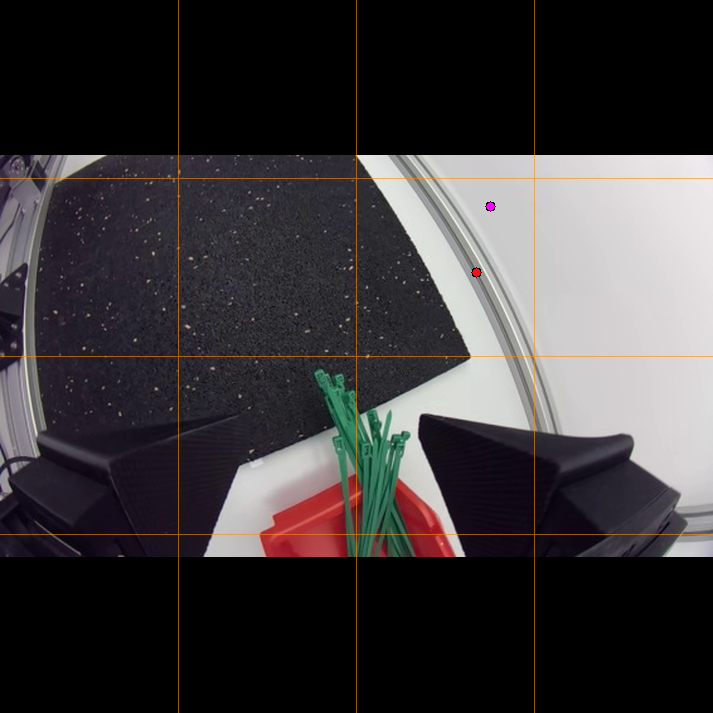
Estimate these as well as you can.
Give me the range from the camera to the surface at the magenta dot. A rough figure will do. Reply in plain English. It's 38 centimeters away.
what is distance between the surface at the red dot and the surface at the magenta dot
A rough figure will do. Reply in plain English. Close to 12 centimeters.
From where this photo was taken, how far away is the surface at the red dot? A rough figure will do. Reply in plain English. I'd say 42 centimeters.
